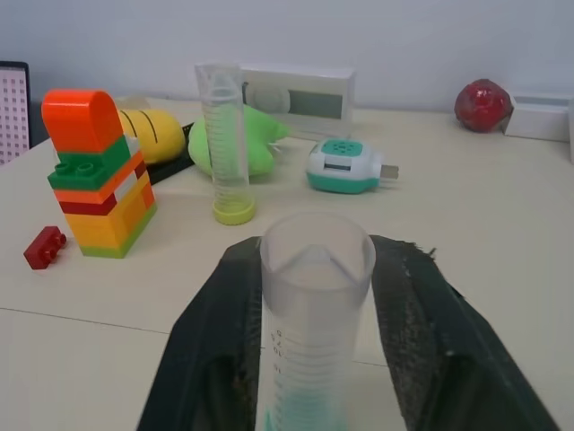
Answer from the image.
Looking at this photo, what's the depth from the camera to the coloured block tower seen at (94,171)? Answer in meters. 0.236 m.
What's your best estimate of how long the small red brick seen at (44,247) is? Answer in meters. 0.034 m.
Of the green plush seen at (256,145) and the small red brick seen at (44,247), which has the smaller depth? The small red brick.
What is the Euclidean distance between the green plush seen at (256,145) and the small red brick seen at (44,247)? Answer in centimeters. 19.4 cm.
